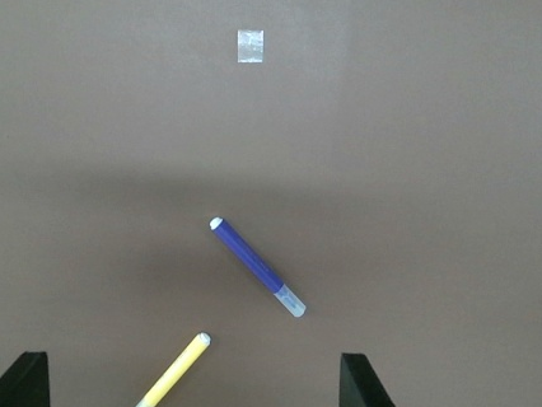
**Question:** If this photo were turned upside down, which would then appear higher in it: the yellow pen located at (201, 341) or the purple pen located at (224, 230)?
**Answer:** the yellow pen

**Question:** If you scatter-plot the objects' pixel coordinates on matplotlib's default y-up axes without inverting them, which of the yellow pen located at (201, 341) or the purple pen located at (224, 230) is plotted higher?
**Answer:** the yellow pen

